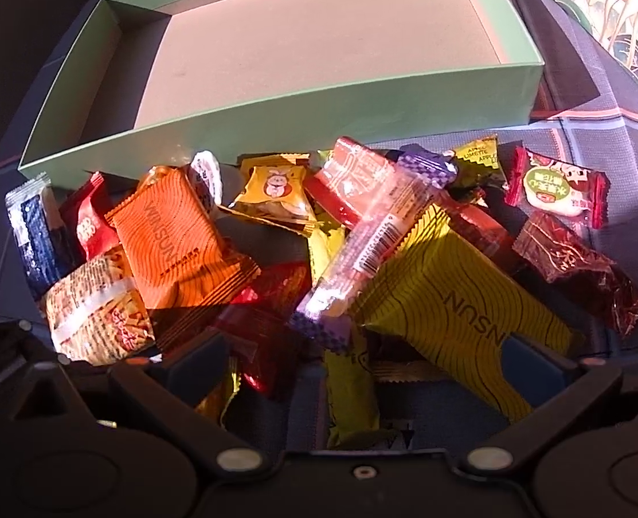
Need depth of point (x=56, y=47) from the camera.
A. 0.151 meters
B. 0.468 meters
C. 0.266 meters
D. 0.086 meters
B. 0.468 meters
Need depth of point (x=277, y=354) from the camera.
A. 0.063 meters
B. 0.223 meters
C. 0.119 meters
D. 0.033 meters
B. 0.223 meters
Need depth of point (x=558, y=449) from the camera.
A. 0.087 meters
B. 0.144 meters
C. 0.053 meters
C. 0.053 meters
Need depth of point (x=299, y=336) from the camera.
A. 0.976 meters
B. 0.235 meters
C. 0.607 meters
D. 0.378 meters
B. 0.235 meters
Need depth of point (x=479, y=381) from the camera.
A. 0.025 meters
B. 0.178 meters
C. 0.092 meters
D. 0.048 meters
B. 0.178 meters
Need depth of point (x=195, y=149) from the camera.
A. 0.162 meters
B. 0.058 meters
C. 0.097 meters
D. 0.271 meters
D. 0.271 meters
